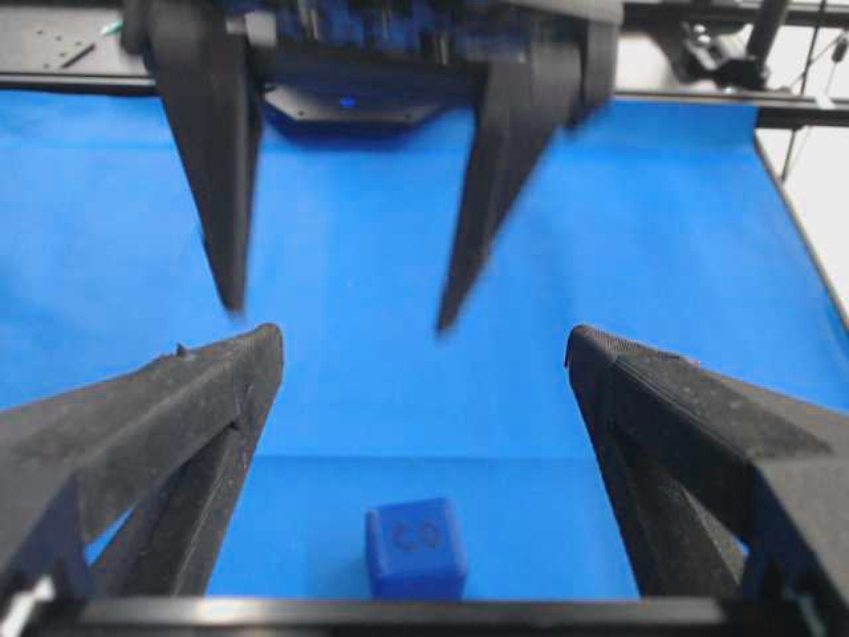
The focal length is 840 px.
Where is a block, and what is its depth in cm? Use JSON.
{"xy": [417, 547], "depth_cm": 33.8}
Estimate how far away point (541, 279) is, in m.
0.546
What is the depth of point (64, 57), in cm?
69.1
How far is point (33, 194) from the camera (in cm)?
57.3
